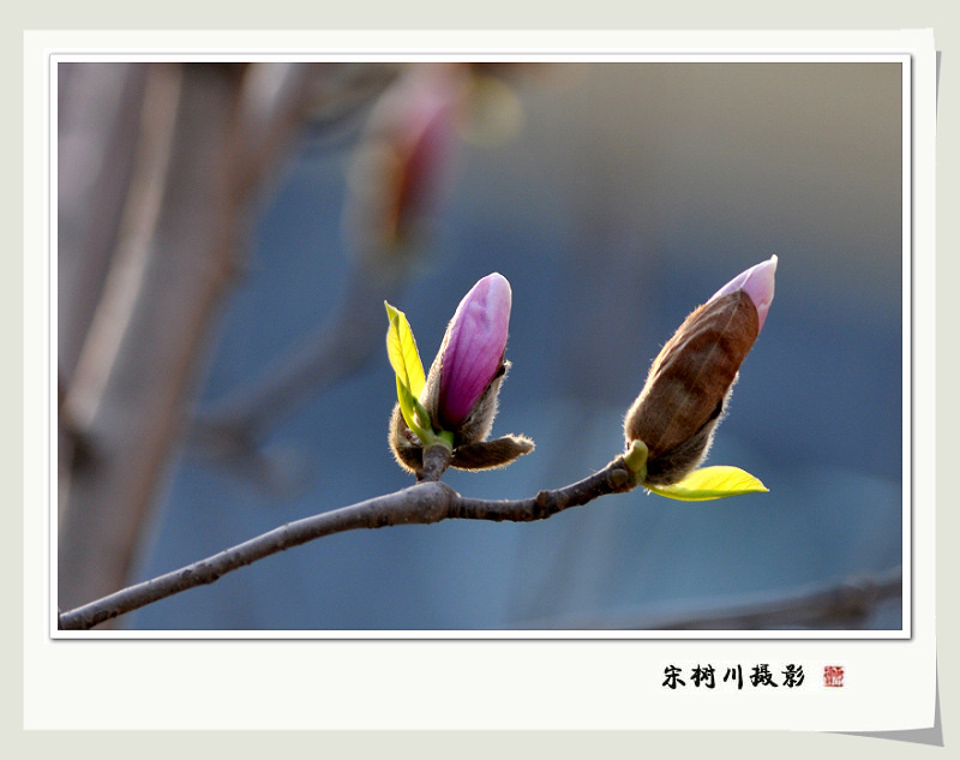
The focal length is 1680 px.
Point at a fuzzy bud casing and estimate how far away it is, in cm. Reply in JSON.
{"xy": [699, 375], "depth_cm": 34.5}
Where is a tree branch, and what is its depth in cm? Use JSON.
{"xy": [351, 520], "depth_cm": 31.6}
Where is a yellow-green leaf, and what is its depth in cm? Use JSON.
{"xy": [711, 484], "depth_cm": 35.6}
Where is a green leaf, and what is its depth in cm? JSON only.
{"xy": [406, 367], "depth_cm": 36.7}
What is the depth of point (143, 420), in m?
0.485
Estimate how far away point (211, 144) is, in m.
0.493
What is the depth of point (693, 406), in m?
0.347
